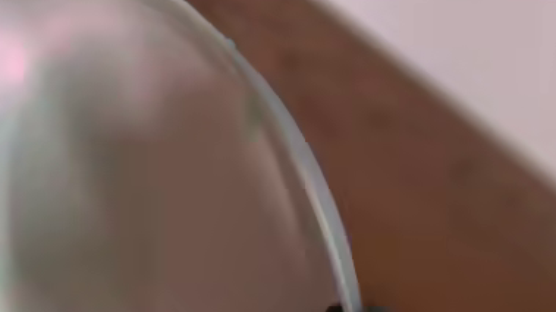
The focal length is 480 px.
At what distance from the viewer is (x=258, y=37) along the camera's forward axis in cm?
45.2

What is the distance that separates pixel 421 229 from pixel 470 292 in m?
0.085

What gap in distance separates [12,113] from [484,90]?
19.92 inches

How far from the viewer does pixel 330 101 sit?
46.8cm

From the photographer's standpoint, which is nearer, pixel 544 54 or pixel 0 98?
pixel 0 98

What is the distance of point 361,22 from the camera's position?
1.699ft

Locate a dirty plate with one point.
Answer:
(103, 201)

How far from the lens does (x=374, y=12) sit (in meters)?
0.502

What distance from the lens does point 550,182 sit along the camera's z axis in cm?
62.4

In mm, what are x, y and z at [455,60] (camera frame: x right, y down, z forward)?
(202, -109, 522)

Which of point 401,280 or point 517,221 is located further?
point 517,221

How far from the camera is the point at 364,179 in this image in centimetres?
45.1

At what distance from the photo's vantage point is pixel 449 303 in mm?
443

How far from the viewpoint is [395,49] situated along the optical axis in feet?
1.754

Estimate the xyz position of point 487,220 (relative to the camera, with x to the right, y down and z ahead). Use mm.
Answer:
(243, 75, 521)

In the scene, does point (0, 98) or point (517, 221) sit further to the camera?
point (517, 221)

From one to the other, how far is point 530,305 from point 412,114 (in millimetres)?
257

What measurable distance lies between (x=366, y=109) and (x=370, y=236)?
0.137m
